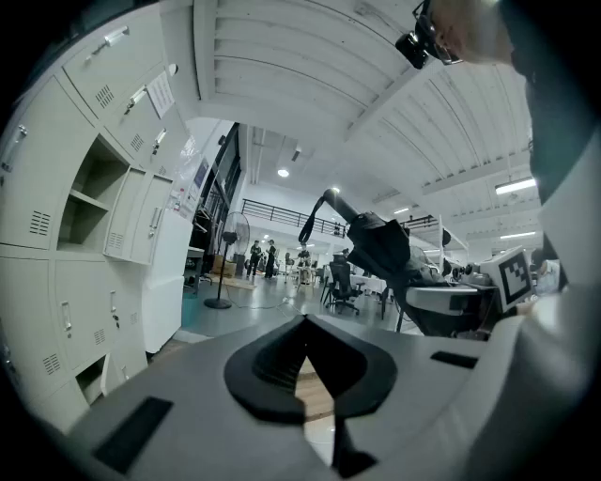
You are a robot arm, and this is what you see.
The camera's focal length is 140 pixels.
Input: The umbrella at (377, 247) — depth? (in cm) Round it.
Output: Depth: 18 centimeters.
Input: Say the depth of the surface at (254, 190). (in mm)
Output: Maybe 6027 millimeters.
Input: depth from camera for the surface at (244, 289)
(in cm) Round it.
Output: Roughly 301 centimeters from the viewpoint.
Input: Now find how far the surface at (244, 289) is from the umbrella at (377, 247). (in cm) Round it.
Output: 334 centimeters or so.
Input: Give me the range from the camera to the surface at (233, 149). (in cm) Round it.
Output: The surface at (233, 149) sits about 403 centimeters away.
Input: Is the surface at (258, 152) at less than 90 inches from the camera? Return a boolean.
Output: False
